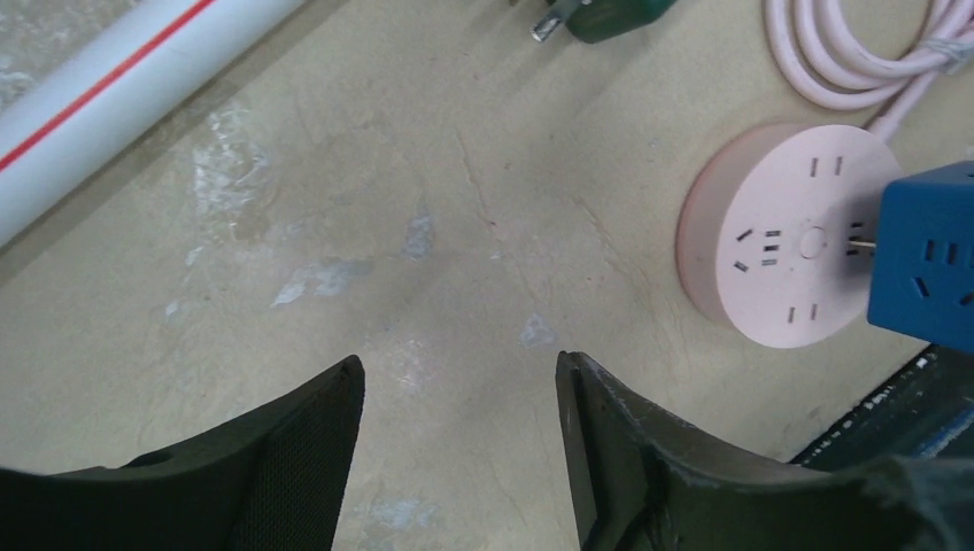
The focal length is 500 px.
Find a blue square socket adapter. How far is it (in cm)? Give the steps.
Pixel: (921, 293)
Edges: (911, 177), (911, 335)
Size in the image = 335 - 177 = 158 px
Real size ≈ 6.0 cm
Depth = focal length × real size / size in the image = 500 × 6.0 / 158 = 19.0 cm
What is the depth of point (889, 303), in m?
0.194
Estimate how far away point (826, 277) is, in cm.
22.1
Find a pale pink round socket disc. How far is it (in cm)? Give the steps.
Pixel: (786, 192)
Edges: (752, 339), (810, 126)
Size in the image = √((810 - 752)² + (339 - 126)²) = 221 px
Real size ≈ 9.2 cm
Depth = focal length × real size / size in the image = 500 × 9.2 / 221 = 20.8 cm
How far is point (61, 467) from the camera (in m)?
0.191
